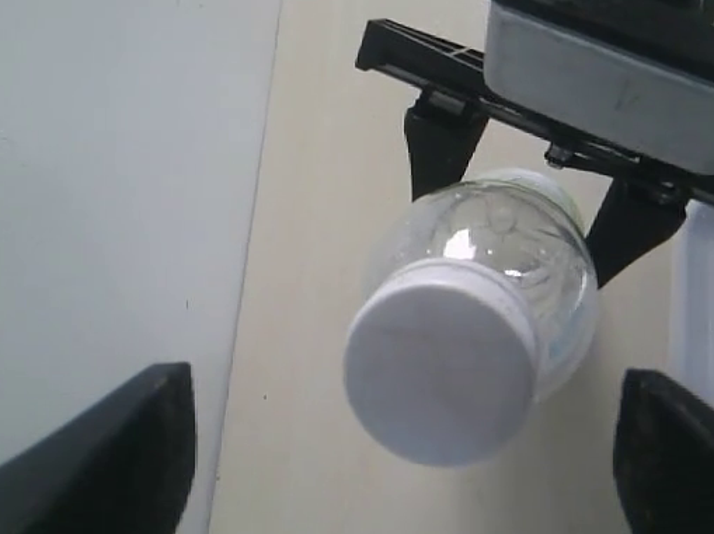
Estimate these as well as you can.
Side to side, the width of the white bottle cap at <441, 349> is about three centimetres.
